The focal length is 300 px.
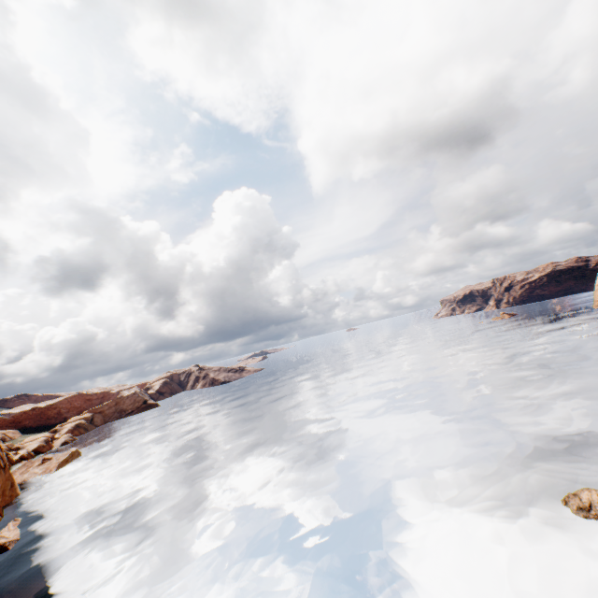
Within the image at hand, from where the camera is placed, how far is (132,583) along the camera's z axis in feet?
64.6

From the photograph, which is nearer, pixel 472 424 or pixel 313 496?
pixel 313 496

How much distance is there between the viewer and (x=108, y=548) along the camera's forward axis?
24547mm

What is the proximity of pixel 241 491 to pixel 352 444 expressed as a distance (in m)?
12.4

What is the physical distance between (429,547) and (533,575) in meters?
4.68

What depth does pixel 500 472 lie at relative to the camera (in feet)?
70.2

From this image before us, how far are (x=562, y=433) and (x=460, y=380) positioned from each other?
21.8m

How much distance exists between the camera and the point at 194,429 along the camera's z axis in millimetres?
58562

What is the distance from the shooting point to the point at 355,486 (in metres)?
24.4

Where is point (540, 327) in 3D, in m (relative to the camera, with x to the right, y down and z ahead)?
(58.26, 6.87, 72.12)

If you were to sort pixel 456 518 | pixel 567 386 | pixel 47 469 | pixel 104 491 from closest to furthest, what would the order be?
pixel 456 518
pixel 567 386
pixel 104 491
pixel 47 469

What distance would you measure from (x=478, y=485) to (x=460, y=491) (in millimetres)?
1448

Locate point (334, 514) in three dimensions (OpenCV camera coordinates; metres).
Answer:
(2.51, 15.43, 21.42)

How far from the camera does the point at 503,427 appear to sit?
91.1 feet

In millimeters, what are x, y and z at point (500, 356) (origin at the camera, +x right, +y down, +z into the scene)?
(36618, 10450, 54375)

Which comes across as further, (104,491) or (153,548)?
(104,491)

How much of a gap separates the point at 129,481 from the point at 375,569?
35.8m

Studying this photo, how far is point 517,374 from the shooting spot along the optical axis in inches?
1655

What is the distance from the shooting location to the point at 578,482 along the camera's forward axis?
728 inches

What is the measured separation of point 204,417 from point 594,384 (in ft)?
219

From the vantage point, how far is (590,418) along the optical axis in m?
25.5

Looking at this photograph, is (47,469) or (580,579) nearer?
(580,579)

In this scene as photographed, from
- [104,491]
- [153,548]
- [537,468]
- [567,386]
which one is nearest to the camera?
[537,468]
